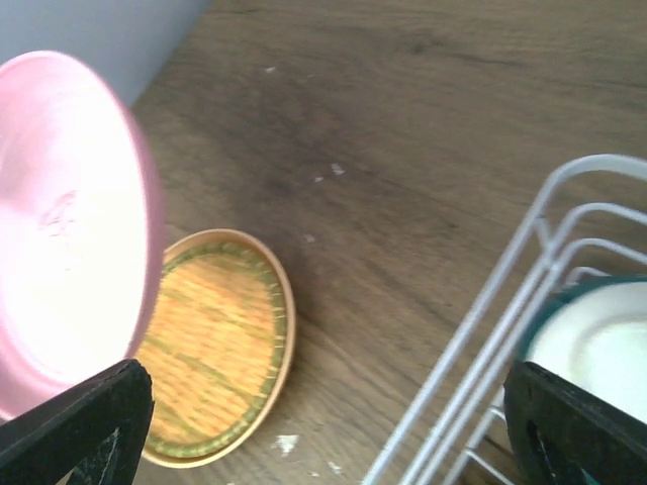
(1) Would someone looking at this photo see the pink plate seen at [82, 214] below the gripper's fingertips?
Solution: No.
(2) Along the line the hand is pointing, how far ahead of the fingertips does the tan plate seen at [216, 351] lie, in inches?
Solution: 7.6 inches.
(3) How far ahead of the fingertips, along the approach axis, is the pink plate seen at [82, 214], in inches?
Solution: 5.3 inches.
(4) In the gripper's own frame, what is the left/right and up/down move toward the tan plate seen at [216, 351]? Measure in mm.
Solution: Left by 94 millimeters, then down by 156 millimeters.
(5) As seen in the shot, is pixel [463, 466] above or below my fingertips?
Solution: Below.
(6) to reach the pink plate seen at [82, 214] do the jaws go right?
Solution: No.
